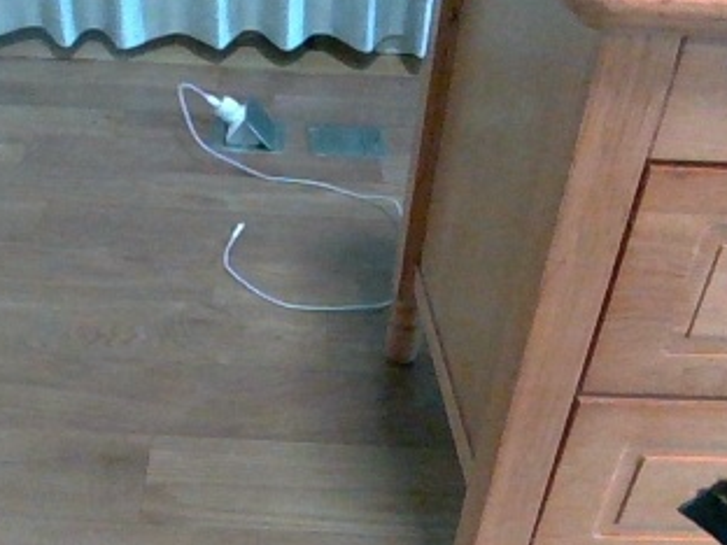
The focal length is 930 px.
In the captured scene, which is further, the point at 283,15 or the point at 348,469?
the point at 283,15

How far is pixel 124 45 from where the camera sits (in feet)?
5.681

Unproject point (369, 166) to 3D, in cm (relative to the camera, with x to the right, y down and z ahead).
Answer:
(0.6, -16.0, 142.5)

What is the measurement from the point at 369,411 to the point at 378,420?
15mm

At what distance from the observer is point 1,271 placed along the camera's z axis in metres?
1.082

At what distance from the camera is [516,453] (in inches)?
22.47

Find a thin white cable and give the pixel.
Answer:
[297, 303]

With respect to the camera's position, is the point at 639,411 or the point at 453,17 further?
the point at 453,17

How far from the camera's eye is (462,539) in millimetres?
651

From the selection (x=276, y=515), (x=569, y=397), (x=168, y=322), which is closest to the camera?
(x=569, y=397)

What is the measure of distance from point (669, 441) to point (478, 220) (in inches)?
7.75

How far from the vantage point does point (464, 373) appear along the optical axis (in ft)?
2.314

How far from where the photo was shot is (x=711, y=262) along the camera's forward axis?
50.7 cm

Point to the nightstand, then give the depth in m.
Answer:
(551, 196), 0.494 m

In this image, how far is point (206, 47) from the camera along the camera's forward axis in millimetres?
1795

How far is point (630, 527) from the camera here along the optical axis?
616 millimetres

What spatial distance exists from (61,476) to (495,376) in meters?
0.440

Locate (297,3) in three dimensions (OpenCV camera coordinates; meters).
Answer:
(-0.125, -0.495, 1.727)

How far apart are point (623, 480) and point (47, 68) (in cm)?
138.9
